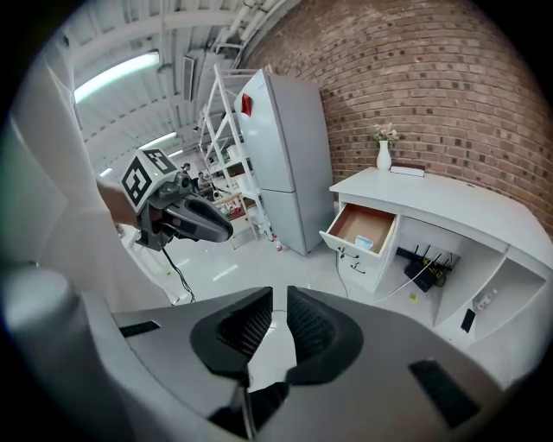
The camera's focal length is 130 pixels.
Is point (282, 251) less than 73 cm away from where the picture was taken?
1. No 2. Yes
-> 1
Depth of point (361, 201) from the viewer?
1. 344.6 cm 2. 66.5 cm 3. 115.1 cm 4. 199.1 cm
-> 2
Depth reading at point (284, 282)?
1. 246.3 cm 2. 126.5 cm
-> 2
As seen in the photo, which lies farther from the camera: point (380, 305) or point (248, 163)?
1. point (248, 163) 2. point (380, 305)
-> 1
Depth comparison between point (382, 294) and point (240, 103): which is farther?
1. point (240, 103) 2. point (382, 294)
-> 1
